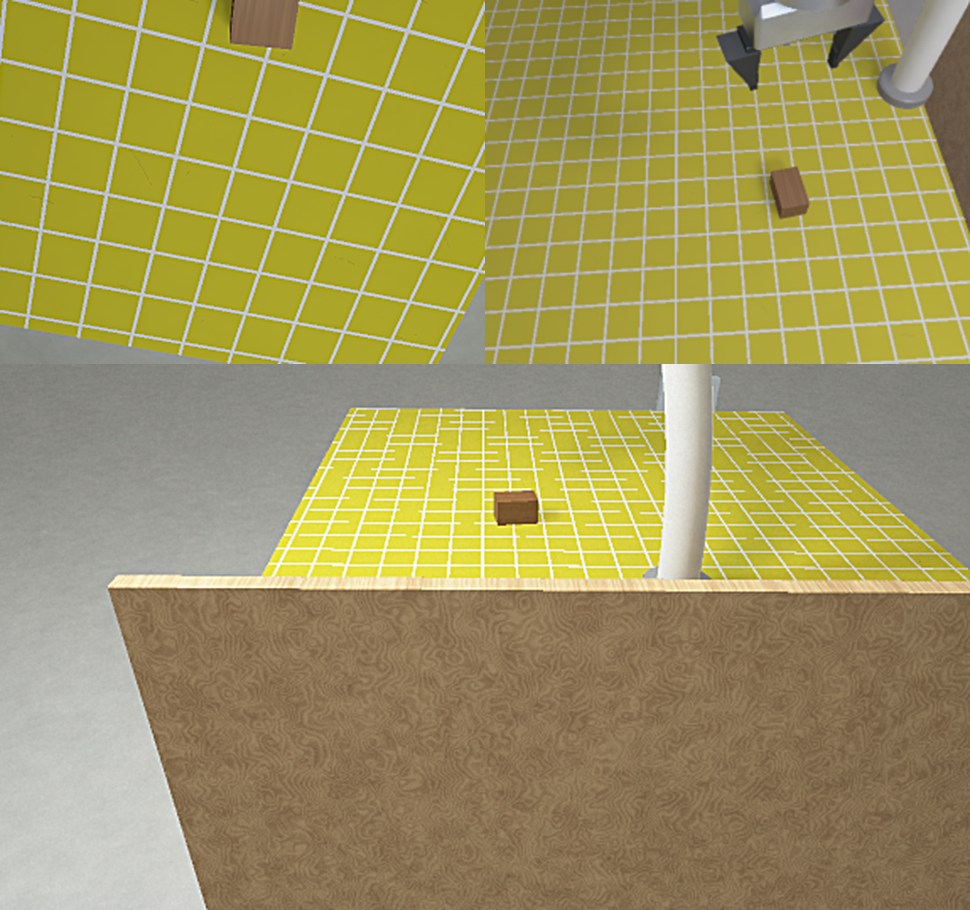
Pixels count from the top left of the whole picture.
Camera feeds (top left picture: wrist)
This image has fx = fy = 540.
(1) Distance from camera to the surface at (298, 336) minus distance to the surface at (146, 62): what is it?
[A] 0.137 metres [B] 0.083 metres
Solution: A
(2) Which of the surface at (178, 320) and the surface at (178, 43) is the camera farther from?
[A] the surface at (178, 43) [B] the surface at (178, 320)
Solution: B
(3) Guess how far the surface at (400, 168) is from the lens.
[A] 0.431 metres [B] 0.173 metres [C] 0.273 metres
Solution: A
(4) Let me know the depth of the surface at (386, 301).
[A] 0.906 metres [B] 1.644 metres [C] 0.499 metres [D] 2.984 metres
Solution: C
